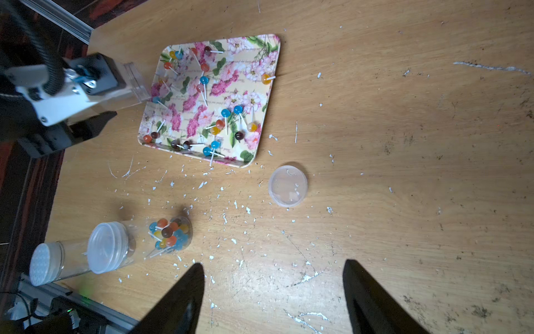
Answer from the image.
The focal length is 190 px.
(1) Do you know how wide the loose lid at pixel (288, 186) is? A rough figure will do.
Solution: A gripper closing on the loose lid at pixel (288, 186) needs an opening of about 6 centimeters.
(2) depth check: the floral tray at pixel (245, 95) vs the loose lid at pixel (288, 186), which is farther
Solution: Between the loose lid at pixel (288, 186) and the floral tray at pixel (245, 95), the one that lies farther from the camera is the floral tray.
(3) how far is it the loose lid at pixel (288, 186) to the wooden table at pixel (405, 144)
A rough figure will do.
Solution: As the crow flies, the loose lid at pixel (288, 186) to the wooden table at pixel (405, 144) is 15 centimeters.
